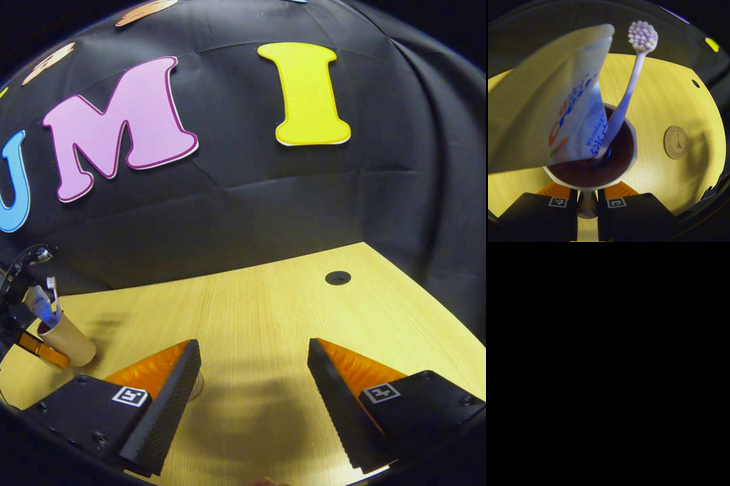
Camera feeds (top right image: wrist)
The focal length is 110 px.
[INFO] closest between the coaster at pixel (676, 141) and the spot at (508, 174): The spot at (508, 174)
[INFO] viewer distance to the spot at (650, 129): 8.6 in
[INFO] nearest pick (the wood-grain desktop at pixel (659, 101), the spot at (519, 188)): The spot at (519, 188)
[INFO] the spot at (676, 136) distance to camera: 8.8 in
[INFO] the spot at (519, 58) observed depth: 7.4 in
